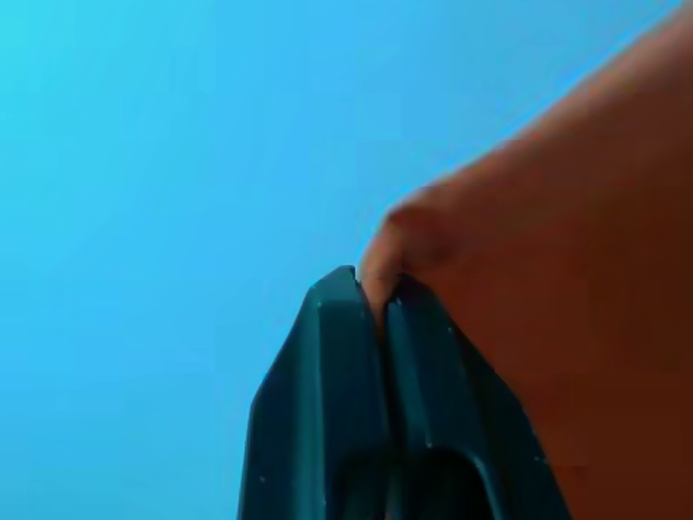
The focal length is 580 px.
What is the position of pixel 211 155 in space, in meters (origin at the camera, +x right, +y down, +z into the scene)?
(-0.120, -0.094, 0.504)

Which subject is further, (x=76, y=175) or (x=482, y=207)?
(x=76, y=175)

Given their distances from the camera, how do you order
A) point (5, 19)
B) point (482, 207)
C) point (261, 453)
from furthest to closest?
1. point (5, 19)
2. point (482, 207)
3. point (261, 453)

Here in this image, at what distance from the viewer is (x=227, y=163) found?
0.505m

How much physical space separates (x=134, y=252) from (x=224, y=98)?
0.161 meters

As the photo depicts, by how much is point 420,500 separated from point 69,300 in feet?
1.709

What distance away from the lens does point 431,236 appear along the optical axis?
0.086m

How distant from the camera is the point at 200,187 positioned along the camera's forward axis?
0.507 m

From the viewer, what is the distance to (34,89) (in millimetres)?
489

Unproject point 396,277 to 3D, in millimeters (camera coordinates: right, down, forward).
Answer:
(7, 2, 85)

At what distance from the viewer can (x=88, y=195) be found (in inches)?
19.80

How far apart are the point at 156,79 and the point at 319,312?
0.478 metres

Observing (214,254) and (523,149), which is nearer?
(523,149)

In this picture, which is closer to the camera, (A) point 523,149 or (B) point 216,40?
(A) point 523,149

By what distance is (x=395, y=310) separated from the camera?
3.10 inches

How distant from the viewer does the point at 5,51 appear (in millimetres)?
484

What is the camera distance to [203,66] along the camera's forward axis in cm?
49.4

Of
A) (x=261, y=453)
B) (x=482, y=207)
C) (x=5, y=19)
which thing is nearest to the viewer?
(x=261, y=453)

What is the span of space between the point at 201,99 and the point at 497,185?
0.453m

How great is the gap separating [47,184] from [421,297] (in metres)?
0.511

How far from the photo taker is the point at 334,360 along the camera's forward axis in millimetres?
70

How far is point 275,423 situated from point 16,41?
0.548 m

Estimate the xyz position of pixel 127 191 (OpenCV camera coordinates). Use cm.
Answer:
(-19.7, -6.2, 50.4)
